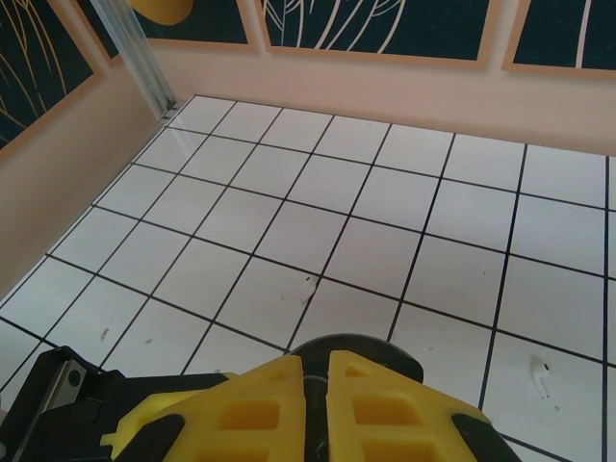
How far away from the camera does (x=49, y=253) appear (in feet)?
1.845

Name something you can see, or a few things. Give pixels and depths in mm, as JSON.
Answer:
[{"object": "white stemmed earbud", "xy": [542, 377], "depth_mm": 364}]

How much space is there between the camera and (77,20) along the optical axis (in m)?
0.605

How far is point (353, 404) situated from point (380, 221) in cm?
44.8

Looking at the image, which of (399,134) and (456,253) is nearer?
(456,253)

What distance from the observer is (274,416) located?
0.220ft

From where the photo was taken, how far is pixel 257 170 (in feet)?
1.963

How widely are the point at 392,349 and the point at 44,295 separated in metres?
0.558

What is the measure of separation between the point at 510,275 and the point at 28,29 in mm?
732

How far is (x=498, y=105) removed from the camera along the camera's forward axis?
53.0 centimetres

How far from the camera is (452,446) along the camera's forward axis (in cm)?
5.4

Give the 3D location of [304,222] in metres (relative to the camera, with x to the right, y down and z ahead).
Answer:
(-0.004, -0.017, 0.522)

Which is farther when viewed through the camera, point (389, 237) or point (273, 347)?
point (389, 237)

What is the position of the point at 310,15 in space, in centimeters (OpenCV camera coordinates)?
(0.4, -31.2, 53.8)

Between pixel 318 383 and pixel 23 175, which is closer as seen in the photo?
pixel 318 383

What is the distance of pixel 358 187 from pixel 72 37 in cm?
51.8

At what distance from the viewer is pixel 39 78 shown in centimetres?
57.4

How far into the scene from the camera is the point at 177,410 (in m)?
0.065
